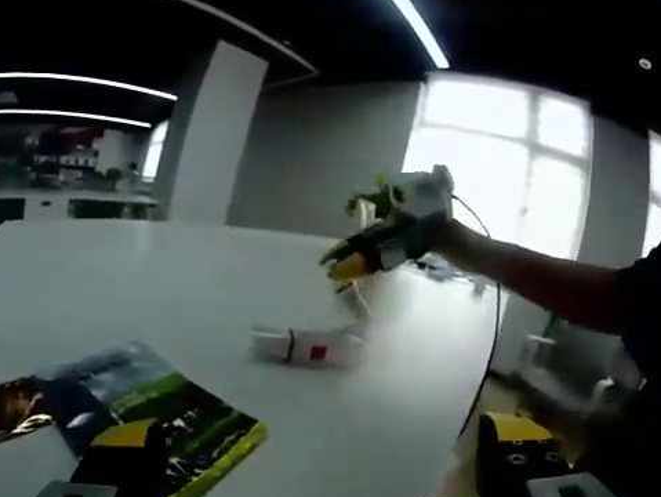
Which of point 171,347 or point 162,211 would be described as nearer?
point 171,347

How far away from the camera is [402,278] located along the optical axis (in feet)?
3.370

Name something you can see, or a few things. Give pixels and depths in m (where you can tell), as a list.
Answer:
- big white table (276, 286): 0.551 m
- white bottle (304, 347): 0.284 m
- glossy green-and-dark packet (138, 417)

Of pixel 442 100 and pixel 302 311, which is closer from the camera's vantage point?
pixel 302 311

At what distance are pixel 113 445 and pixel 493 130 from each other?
114.15 inches

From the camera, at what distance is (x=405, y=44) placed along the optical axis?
237.3 cm

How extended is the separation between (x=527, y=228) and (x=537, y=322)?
768 mm

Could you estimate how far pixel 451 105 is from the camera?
2.437 metres

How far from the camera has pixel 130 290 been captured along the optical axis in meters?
0.343

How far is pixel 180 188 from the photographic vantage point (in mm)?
2664

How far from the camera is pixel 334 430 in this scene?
0.197 meters

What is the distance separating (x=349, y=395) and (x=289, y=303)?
0.241m

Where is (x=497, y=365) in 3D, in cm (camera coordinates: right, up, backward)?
(142.6, -92.3, -203.3)

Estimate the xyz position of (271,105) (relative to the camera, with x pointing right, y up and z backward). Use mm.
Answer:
(-782, 1999, -3659)

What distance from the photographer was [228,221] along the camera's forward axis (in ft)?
12.770

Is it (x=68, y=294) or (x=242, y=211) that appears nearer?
(x=68, y=294)

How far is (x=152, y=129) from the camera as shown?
4.526m

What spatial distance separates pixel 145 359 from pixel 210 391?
0.071 metres
